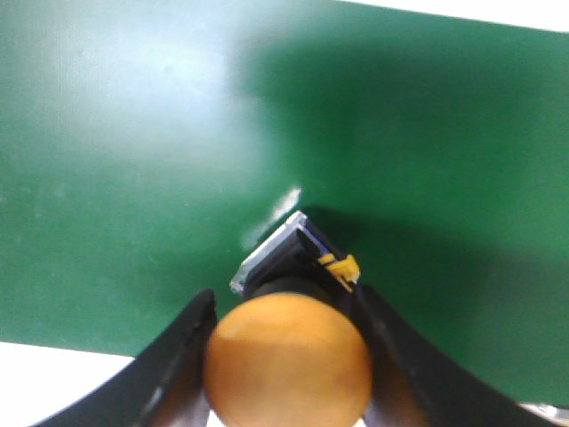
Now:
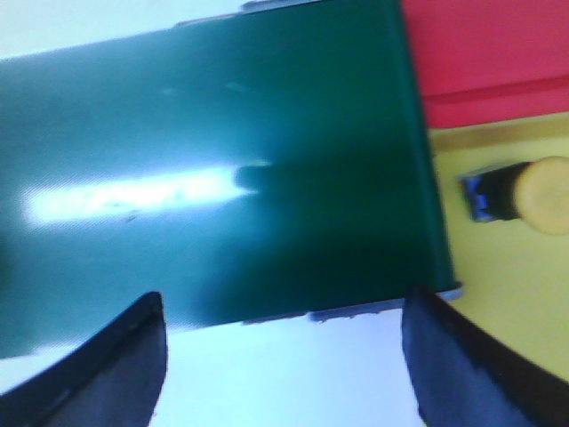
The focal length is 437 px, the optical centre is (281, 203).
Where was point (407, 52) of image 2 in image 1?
out of view
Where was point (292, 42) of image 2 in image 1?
out of view
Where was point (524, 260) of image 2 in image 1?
out of view
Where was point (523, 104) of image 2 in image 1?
out of view
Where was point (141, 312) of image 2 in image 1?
on the gripper
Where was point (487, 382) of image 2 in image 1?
on the gripper
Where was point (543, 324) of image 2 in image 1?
out of view
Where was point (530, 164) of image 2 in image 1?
out of view
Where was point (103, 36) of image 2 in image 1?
out of view
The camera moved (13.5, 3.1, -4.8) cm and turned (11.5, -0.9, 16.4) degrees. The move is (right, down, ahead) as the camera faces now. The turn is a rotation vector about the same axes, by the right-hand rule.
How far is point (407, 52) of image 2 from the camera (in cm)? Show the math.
Same point in image 1: out of view, so can't triangulate
Estimated depth ≈ 21.4 cm
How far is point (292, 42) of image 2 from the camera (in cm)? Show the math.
Same point in image 1: out of view, so can't triangulate
Estimated depth ≈ 21.1 cm
